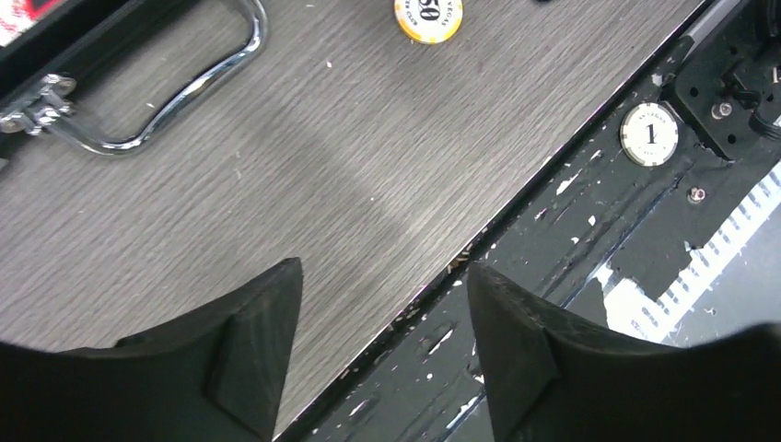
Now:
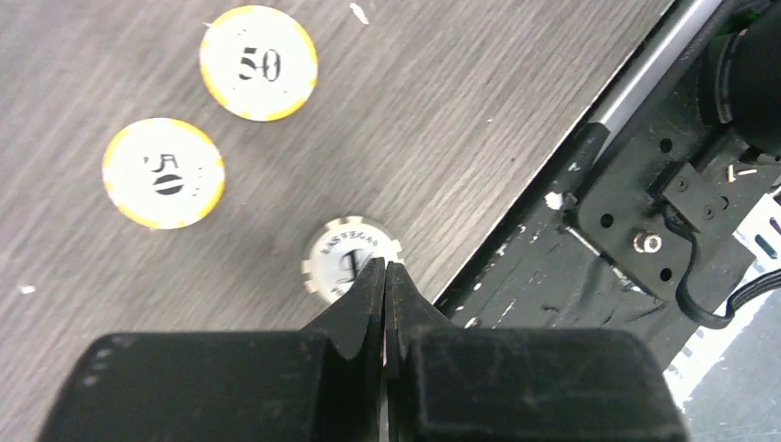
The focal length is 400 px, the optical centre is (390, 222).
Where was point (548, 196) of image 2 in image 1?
[653, 76]
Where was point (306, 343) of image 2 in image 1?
on the gripper
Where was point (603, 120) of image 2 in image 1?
[691, 34]
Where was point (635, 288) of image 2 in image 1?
[709, 149]
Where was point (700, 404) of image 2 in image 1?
[750, 254]
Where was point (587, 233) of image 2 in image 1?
[680, 99]
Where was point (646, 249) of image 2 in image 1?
[720, 113]
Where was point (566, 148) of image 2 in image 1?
[666, 48]
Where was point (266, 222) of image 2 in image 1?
[479, 53]
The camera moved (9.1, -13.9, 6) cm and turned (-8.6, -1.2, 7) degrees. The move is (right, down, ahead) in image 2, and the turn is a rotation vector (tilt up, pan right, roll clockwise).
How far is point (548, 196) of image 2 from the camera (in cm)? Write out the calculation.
Match in image 1: (653, 76)
Lens distortion: small
Without the rotation = (653, 76) rotated by (8.6, 1.2, -7) degrees = (661, -35)
Disparity in y = -35 - 196 = -231 px
Pixels from centre = -35 - 222 = -257 px
Depth = (focal length * move down - pixels from centre * move ahead) / disparity = (400 * (-13.9) - (-257) * 6) / (-231) = (-5560 - (-1542)) / (-231) = -4018 / (-231) = 17.4 cm
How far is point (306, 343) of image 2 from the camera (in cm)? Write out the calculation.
Match in image 1: it moves with the camera, so can't triangulate
Estimated depth ≈ 3.5 cm
